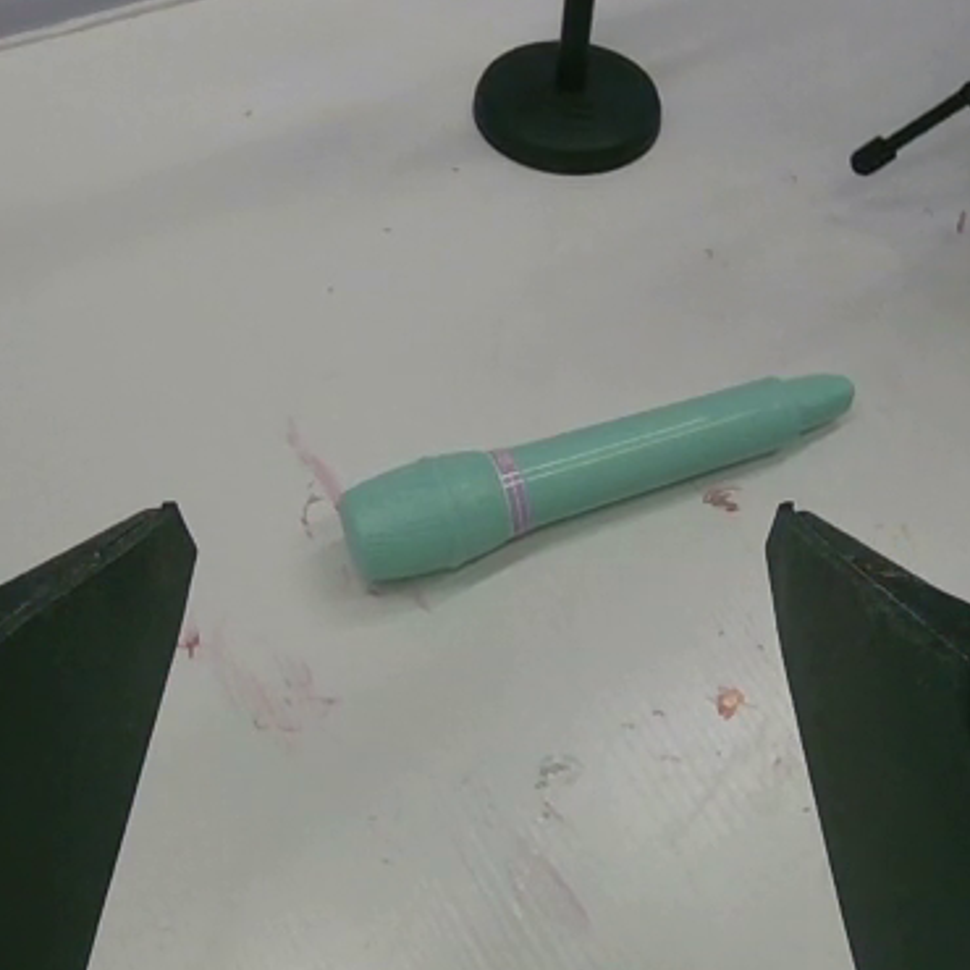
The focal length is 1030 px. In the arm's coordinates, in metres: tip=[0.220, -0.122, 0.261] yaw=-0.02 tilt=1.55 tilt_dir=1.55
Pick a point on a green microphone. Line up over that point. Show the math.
Green microphone: pixel (428, 515)
Going straight down, the gripper lands at: (462, 929)
Gap right in the image ≈ -0.018 m
Gap up in the image ≈ 0.137 m
Image right, in the arm's axes = (cos(yaw), sin(yaw)) = (cos(-0.02), sin(-0.02)) = (1.000, -0.020)
Image up, in the arm's axes = (-sin(yaw), cos(yaw)) = (0.020, 1.000)
Move = gap right × image right + gap up × image up = -0.018 × (1.000, -0.020) + 0.137 × (0.020, 1.000) = (-0.015, 0.137) m
Target = tip + move = (0.220, -0.122) + (-0.015, 0.137) = (0.205, 0.015) m
Length of the move = √((-0.015)² + 0.137²) = 0.138 m
Lined up to begin with (within 0.02 m)? 0.138 ≥ 0.02, so no
